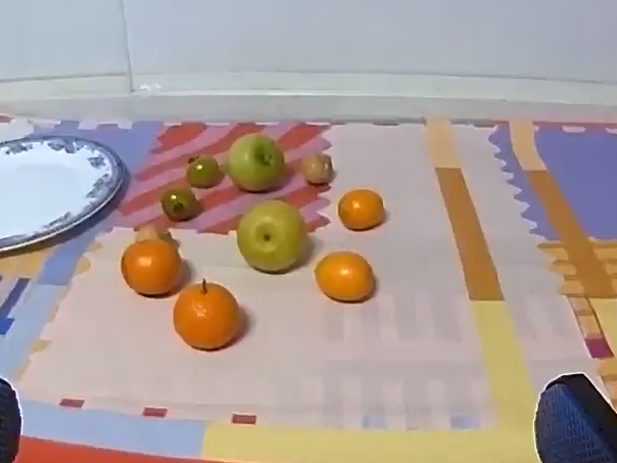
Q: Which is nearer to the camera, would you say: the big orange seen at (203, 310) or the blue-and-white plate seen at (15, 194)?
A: The big orange.
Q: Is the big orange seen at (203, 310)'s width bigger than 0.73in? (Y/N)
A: Y.
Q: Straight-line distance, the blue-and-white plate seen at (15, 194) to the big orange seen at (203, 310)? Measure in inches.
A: 11.1in.
